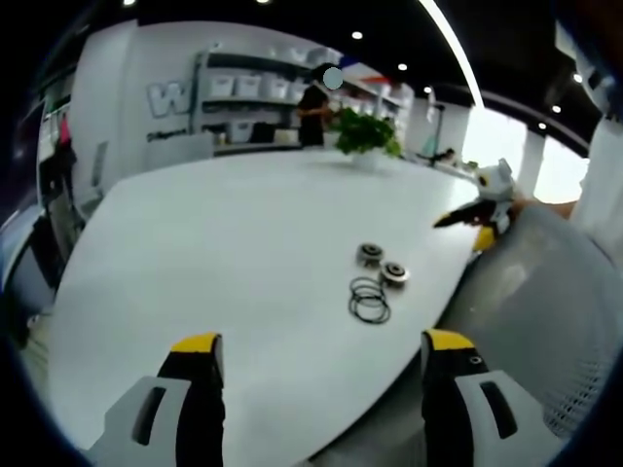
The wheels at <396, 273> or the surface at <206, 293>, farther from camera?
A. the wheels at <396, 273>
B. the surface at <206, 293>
A. the wheels at <396, 273>

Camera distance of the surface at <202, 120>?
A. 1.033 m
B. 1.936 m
B. 1.936 m

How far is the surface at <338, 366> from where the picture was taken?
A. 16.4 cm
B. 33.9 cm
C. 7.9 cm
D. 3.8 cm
A. 16.4 cm

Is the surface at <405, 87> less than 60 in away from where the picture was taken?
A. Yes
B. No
B. No

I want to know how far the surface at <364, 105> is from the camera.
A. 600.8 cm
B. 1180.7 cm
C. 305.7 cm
C. 305.7 cm

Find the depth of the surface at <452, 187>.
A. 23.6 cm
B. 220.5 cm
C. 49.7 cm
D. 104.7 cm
D. 104.7 cm

